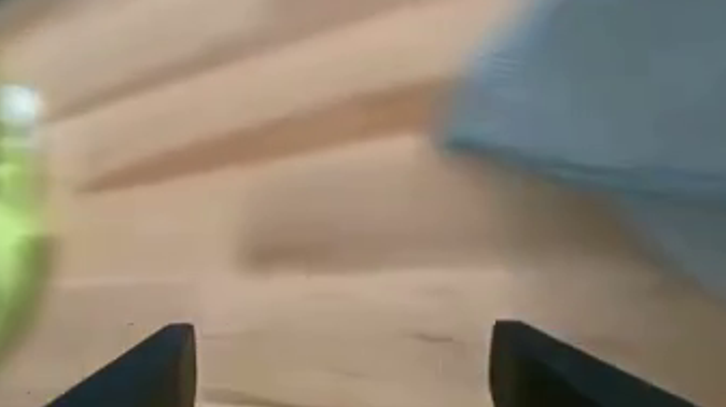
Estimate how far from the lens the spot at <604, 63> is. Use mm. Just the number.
200
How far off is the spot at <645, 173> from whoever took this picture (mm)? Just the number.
188
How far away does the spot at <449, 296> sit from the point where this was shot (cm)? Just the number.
21.0
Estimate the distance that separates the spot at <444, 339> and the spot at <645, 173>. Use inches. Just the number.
2.8
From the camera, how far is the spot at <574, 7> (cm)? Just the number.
20.9
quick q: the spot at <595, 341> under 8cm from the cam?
nope
